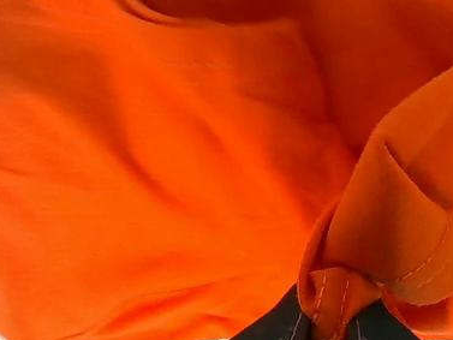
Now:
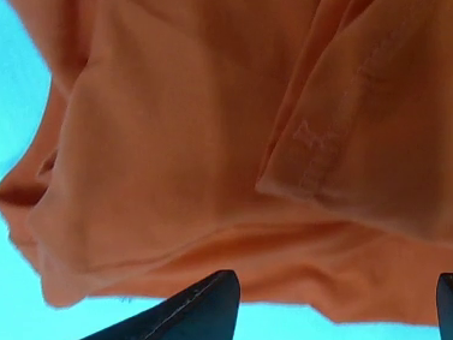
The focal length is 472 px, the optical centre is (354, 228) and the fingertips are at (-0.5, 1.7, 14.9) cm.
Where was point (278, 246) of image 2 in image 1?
[174, 306]
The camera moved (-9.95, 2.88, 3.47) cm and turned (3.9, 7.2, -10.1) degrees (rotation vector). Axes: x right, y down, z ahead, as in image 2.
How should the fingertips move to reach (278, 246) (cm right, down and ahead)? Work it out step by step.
Same point in image 1: (174, 306)
Lens distortion: small
Without the rotation = (174, 306) rotated by (-3.9, -7.2, 10.1) degrees = (85, 304)
Parallax in x = 85 - 278 = -193 px
Pixels from centre = 85 - 354 = -269 px
Depth = (focal length * move right - pixels from centre * move ahead) / parallax = (472 * (-9.95) - (-269) * 3.47) / (-193) = (-4696.4 - (-933.43)) / (-193) = -3762.97 / (-193) = 19.5 cm
Right of the camera = (x - centre x) * depth / focal length = (278 - 354) * 19.5 / 472 = -3.1 cm
Down from the camera = (y - centre y) * depth / focal length = (246 - 228) * 19.5 / 472 = 0.7 cm
From the fingertips = (right, down, depth) - fingertips = (-3.1, 0.7, 19.5) - (-0.5, 1.7, 14.9) = (-2.6, -1.0, 4.6) cm
If I closed now, would that point be between the fingertips? no
